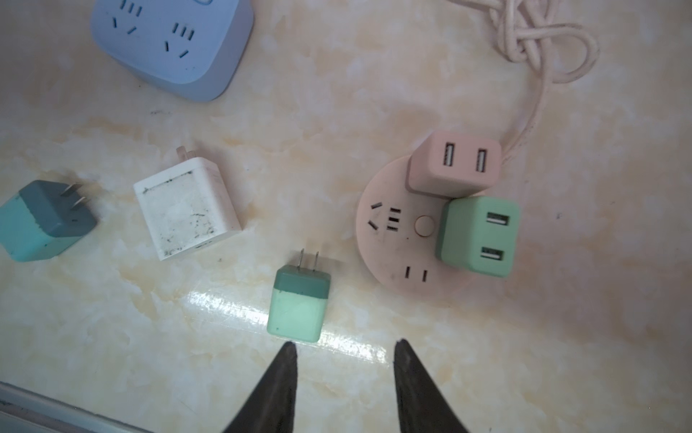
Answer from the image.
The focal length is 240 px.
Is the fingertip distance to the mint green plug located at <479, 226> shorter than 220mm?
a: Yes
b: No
a: Yes
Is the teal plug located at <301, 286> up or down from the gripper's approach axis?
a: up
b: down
b: down
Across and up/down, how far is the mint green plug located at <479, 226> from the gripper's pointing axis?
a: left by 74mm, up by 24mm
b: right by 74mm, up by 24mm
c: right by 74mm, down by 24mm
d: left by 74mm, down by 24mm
b: right by 74mm, up by 24mm
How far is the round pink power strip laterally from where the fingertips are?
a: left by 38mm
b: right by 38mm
b: right by 38mm
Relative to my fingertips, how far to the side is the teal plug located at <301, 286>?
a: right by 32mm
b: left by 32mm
b: left by 32mm
